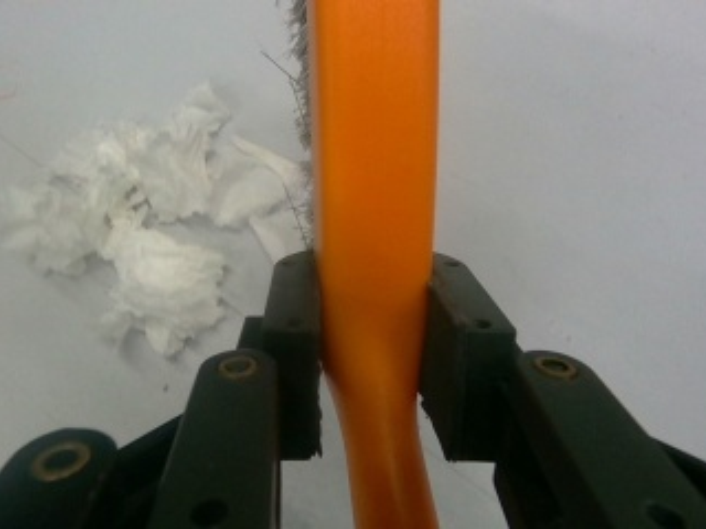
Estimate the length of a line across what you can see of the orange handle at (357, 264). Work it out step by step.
Physical size ≈ 2.1 cm
Edges: (318, 264), (429, 264)
Size in pixels = 429 - 318 = 111 px
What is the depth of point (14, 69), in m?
0.285
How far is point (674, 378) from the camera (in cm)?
18.5
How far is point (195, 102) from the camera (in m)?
0.254
